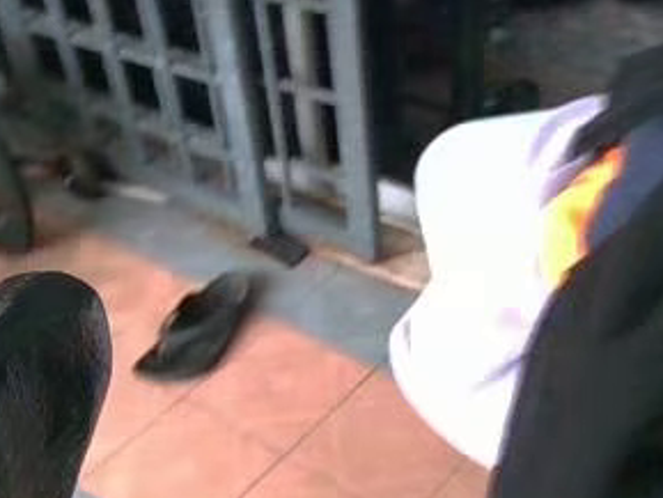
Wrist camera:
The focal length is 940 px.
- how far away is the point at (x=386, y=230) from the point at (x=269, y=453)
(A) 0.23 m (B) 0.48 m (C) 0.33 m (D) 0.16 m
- B
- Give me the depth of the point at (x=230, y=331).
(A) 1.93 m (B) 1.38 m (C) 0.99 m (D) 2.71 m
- B
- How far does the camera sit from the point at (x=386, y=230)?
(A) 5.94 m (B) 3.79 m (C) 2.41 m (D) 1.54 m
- D
